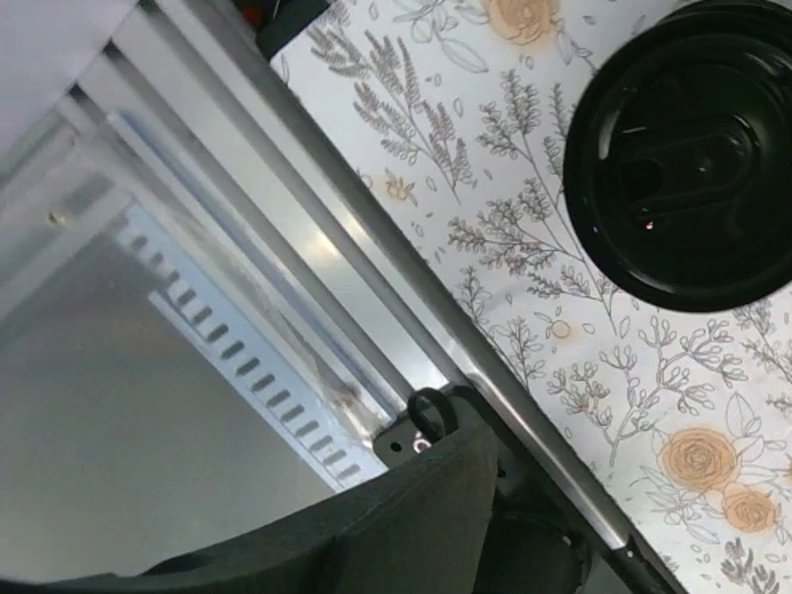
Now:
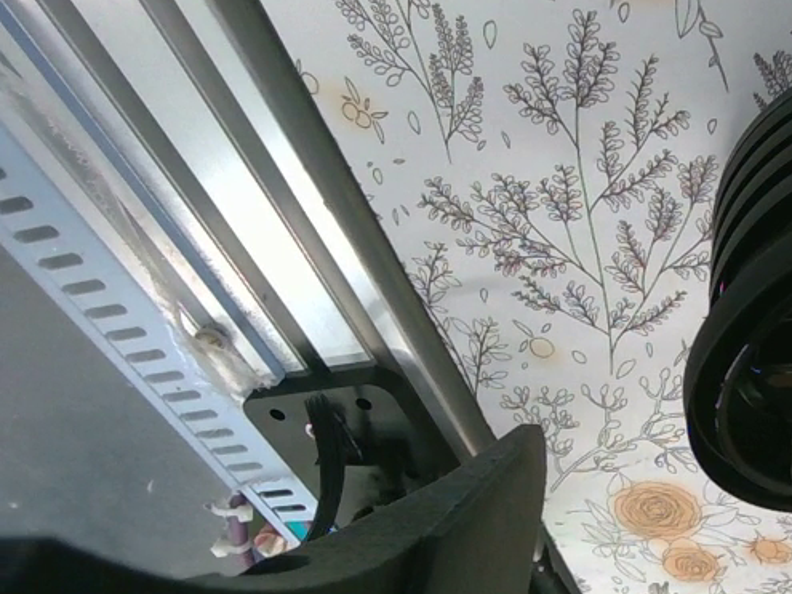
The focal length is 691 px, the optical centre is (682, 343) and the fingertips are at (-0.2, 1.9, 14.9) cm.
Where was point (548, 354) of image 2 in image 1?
[567, 334]
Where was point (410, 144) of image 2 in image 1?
[432, 200]
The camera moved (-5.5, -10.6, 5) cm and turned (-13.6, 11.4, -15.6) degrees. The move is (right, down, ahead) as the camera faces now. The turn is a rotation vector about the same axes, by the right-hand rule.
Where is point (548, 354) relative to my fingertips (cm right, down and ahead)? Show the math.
In image 1: (567, 334)
Lens distortion: small
Without the rotation = (567, 334) rotated by (13.6, -11.4, 15.6) degrees = (444, 108)
Disparity in y = 108 - 354 = -246 px
Pixels from centre = 108 - 343 = -235 px
Depth = (focal length * move down - pixels from centre * move ahead) / disparity = (691 * (-10.6) - (-235) * 5) / (-246) = (-7324.6 - (-1175)) / (-246) = -6149.6 / (-246) = 25.0 cm
Right of the camera = (x - centre x) * depth / focal length = (548 - 682) * 25.0 / 691 = -4.8 cm
Down from the camera = (y - centre y) * depth / focal length = (354 - 343) * 25.0 / 691 = 0.4 cm
Offset = (right, down, depth) - fingertips = (-4.8, 0.4, 25.0) - (-0.2, 1.9, 14.9) = (-4.6, -1.5, 10.1) cm
If I closed now, would that point be between the fingertips? no
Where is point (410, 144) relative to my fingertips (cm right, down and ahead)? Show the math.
In image 1: (432, 200)
Lens distortion: small
Without the rotation = (432, 200) rotated by (13.6, -11.4, 15.6) degrees = (312, -106)
Disparity in y = -106 - 144 = -250 px
Pixels from centre = -106 - 343 = -449 px
Depth = (focal length * move down - pixels from centre * move ahead) / disparity = (691 * (-10.6) - (-449) * 5) / (-250) = (-7324.6 - (-2245)) / (-250) = -5079.6 / (-250) = 20.3 cm
Right of the camera = (x - centre x) * depth / focal length = (410 - 682) * 20.3 / 691 = -8.0 cm
Down from the camera = (y - centre y) * depth / focal length = (144 - 343) * 20.3 / 691 = -5.8 cm
Offset = (right, down, depth) - fingertips = (-8.0, -5.8, 20.3) - (-0.2, 1.9, 14.9) = (-7.8, -7.7, 5.4) cm
If I closed now, would that point be between the fingertips? no
